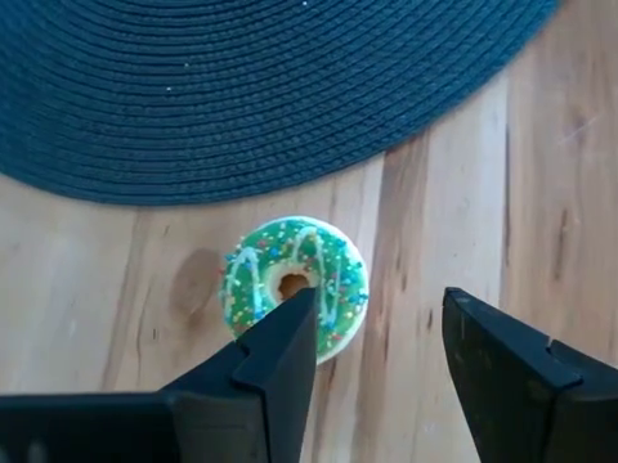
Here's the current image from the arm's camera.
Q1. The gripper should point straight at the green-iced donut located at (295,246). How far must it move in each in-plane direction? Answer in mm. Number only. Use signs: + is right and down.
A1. -27, -1

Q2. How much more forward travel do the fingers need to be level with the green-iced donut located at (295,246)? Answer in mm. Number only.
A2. 37

